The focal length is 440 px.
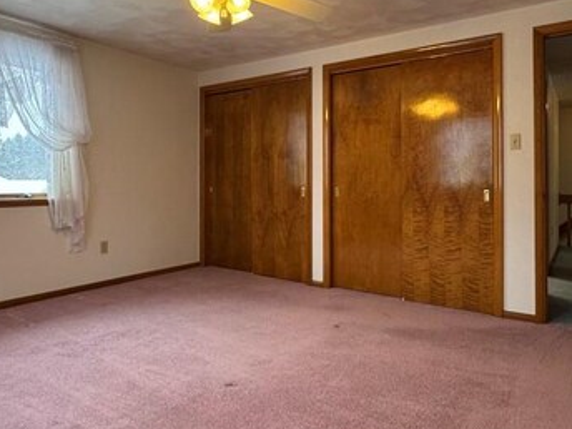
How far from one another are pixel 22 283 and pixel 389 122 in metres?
3.47

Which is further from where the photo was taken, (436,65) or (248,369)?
(436,65)

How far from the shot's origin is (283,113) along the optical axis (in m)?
4.62

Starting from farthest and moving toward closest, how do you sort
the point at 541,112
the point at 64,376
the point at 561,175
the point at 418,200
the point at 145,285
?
the point at 561,175, the point at 145,285, the point at 418,200, the point at 541,112, the point at 64,376

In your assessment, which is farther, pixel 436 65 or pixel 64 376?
pixel 436 65

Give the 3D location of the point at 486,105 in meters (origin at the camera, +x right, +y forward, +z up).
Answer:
(1.60, 3.39, 0.87)

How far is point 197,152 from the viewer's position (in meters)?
5.37

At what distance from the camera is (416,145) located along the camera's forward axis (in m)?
3.77

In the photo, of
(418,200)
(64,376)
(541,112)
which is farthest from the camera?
(418,200)

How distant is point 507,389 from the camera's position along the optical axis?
87.8 inches

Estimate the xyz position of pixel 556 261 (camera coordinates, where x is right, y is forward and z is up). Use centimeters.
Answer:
(348, 563, -59)

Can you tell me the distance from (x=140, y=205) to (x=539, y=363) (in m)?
3.83

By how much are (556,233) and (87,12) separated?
6.19 metres

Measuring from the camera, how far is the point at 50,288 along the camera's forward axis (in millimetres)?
4037

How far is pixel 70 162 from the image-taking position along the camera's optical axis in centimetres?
398

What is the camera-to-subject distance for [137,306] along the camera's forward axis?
12.3ft

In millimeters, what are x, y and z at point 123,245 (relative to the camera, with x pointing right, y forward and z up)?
(-1663, 4617, -297)

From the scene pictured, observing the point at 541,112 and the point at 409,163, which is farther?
the point at 409,163

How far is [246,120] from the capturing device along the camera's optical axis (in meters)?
4.95

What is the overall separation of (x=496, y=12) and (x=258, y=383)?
313cm

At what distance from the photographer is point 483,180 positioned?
3471 mm

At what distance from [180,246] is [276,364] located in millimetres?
2956

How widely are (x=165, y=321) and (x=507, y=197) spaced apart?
109 inches
